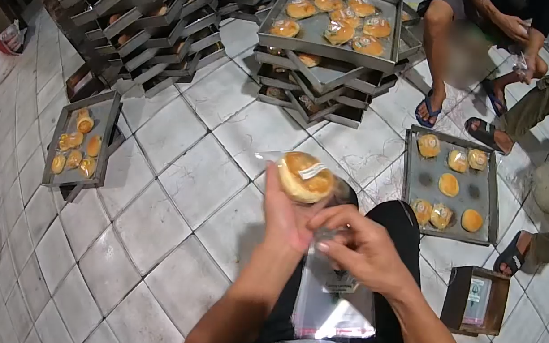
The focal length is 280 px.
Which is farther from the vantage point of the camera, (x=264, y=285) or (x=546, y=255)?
(x=546, y=255)

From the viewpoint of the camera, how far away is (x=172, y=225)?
1025 millimetres

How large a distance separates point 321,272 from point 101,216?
1064mm

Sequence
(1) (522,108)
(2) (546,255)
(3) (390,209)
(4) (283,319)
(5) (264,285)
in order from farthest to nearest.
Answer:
(1) (522,108)
(2) (546,255)
(3) (390,209)
(4) (283,319)
(5) (264,285)

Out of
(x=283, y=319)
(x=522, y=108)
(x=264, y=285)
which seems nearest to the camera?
(x=264, y=285)

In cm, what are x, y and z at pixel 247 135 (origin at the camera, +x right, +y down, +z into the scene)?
(-11.4, -14.8, 113.9)

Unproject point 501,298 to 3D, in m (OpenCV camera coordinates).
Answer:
(0.837, 0.453, 0.683)

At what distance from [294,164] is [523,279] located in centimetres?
123.4

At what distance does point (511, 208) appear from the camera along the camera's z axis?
3.065ft

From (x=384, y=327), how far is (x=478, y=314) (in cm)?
68.2

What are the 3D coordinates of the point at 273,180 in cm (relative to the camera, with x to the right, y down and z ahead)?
(-0.1, 1.3, 40.3)

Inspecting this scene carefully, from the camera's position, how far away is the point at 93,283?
0.983 metres

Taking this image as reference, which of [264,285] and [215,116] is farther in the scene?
[215,116]

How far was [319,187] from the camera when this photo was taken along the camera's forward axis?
1.373 ft

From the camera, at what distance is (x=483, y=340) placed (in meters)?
0.722

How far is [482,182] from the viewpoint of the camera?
3.205 feet

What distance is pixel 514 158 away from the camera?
1.050 meters

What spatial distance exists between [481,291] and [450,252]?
210 mm

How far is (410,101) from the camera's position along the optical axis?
113.8cm

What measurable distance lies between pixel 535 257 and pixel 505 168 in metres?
0.503

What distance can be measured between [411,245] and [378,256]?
0.282 m

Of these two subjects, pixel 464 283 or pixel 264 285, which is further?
pixel 464 283

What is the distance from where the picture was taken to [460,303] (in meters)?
0.700
